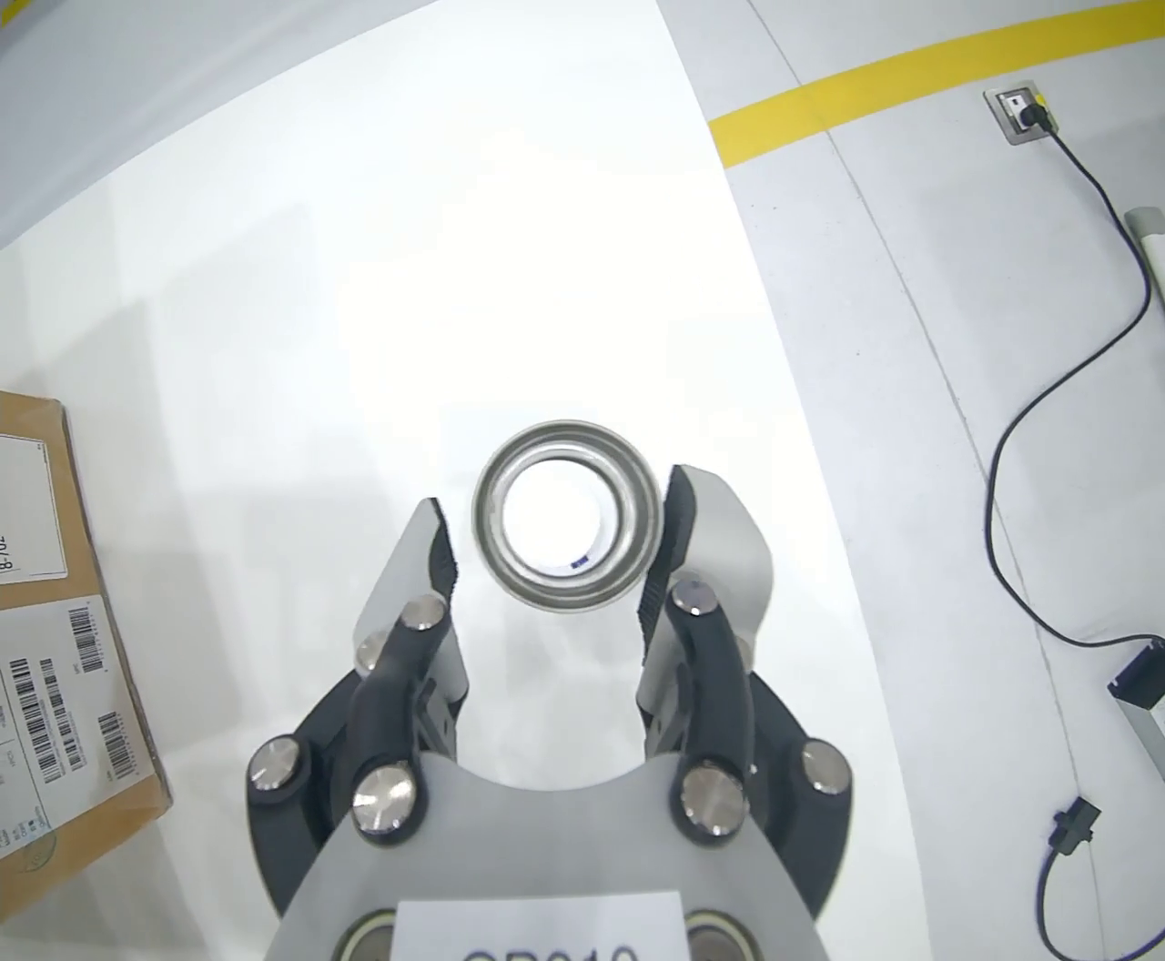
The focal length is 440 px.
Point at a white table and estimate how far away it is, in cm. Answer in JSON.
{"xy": [363, 274], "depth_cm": 20.7}
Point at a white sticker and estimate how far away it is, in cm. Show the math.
Pixel: (541, 925)
Endpoints: (394, 925), (684, 925)
Apparent size = 684 - 394 = 290 px
Real size ≈ 3.2 cm
Distance = focal length × real size / apparent size = 440 × 3.2 / 290 = 4.9 cm
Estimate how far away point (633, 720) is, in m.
0.191
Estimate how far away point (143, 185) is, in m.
0.225
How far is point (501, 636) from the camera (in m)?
0.198
